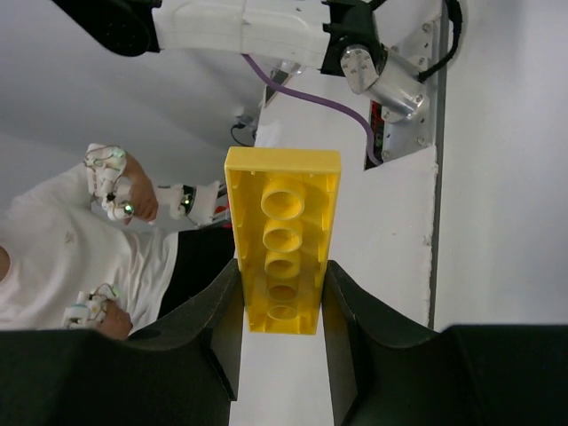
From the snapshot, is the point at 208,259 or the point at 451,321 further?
the point at 208,259

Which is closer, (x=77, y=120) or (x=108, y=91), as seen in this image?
(x=108, y=91)

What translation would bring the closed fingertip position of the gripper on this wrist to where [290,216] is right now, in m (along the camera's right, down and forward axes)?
(0.003, -0.022, -0.043)

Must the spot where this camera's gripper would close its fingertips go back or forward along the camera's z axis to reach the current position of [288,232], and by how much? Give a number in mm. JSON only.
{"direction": "back", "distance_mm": 32}

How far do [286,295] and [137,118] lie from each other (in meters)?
1.375

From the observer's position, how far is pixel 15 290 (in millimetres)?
918

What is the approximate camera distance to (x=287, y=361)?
58.3 cm

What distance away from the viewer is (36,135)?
133.5 cm

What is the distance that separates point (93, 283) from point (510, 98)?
1.103m

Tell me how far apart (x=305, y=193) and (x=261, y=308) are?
0.064 meters

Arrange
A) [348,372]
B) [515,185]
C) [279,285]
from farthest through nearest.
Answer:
[515,185]
[279,285]
[348,372]

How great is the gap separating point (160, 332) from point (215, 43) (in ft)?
1.299

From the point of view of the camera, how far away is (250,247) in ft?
0.403

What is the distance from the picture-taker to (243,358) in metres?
0.721

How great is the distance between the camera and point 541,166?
0.323 meters

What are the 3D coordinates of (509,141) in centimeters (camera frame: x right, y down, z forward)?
(22.6, -7.8, 35.5)

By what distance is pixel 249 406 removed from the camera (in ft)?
2.144

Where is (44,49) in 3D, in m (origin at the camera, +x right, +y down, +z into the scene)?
(-0.713, -0.487, 1.001)

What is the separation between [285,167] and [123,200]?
3.024 ft

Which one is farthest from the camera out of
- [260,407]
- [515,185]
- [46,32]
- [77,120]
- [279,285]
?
[77,120]

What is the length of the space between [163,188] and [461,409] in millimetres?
1116

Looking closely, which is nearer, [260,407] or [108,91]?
[260,407]

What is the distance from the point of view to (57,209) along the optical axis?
1.012m

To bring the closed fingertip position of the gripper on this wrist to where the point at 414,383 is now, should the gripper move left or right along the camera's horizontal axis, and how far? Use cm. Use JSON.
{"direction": "right", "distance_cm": 2.1}

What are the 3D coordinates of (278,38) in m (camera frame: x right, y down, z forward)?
(-0.014, -0.202, 0.393)

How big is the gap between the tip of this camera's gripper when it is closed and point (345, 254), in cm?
38.9

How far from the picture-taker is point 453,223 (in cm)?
38.9
